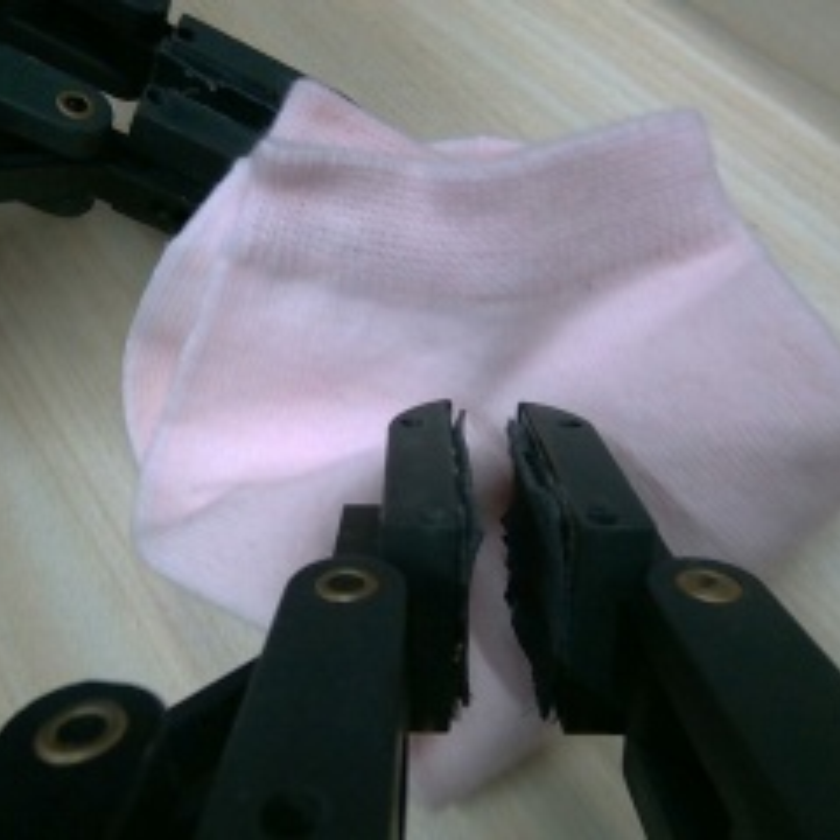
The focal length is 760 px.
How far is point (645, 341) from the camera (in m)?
0.090
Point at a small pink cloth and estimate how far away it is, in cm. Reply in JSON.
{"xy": [488, 274], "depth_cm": 9.2}
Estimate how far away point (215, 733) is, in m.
0.063
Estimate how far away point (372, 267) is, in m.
0.093
